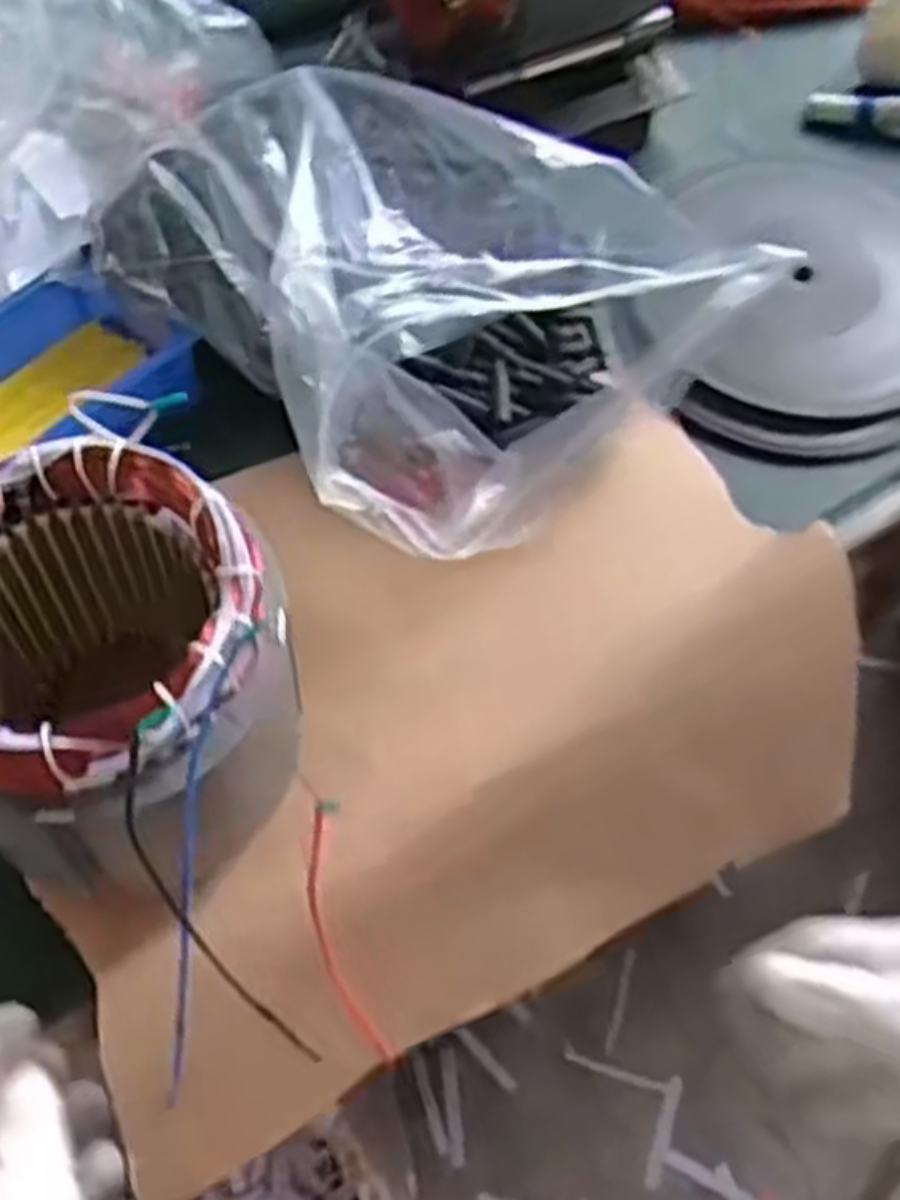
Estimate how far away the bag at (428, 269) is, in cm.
60.8
